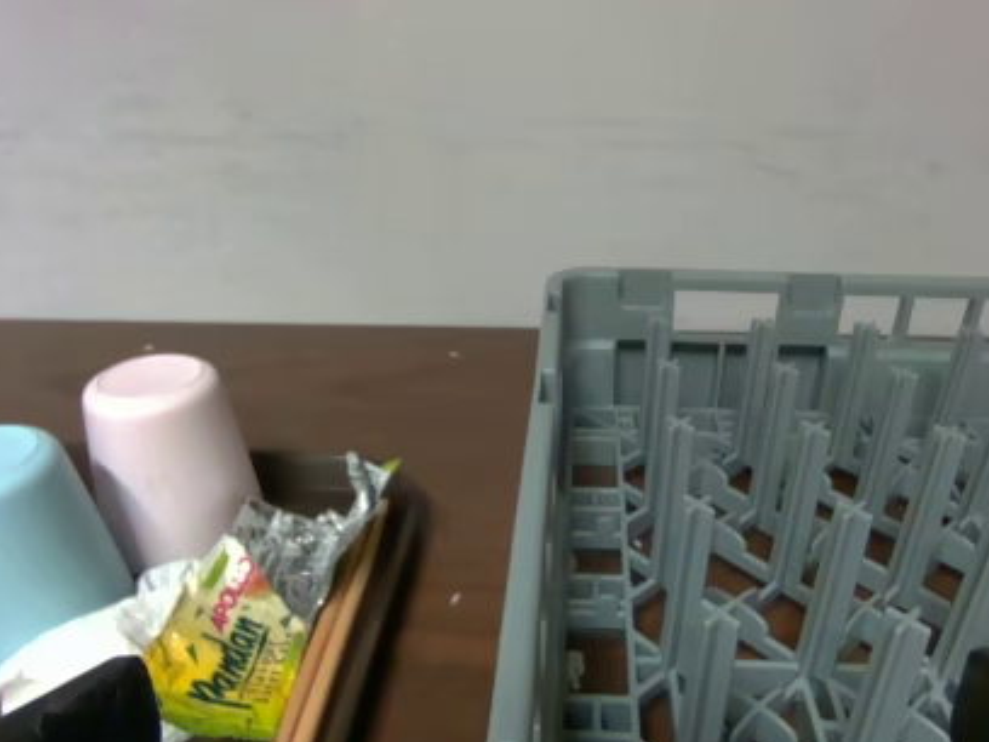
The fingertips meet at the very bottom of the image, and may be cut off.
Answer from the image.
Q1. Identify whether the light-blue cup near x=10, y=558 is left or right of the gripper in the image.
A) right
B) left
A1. B

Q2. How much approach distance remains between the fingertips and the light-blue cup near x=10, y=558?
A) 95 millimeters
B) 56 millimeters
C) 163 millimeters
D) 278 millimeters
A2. C

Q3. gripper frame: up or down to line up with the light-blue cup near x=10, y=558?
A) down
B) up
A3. A

